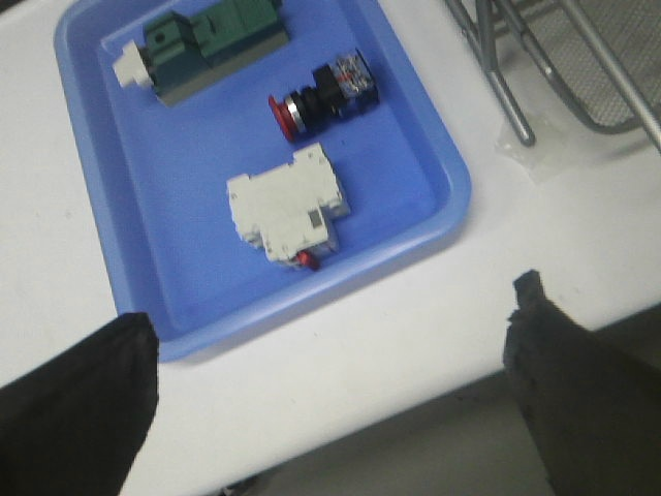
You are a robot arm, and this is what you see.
From the end effector fingertips to the blue tray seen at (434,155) it is 241 mm.
Compared with the fingertips, the button sits off to the side by 2 mm left.
The gripper, to aim squarely at the green block, must move in the image up.
The horizontal offset in the image from the tool tip to the green block is 84 mm left.
The white switch is located 224 mm from the end effector's fingertips.
The vertical component of the button's offset from the gripper axis, in the wrist image, is 35 mm up.
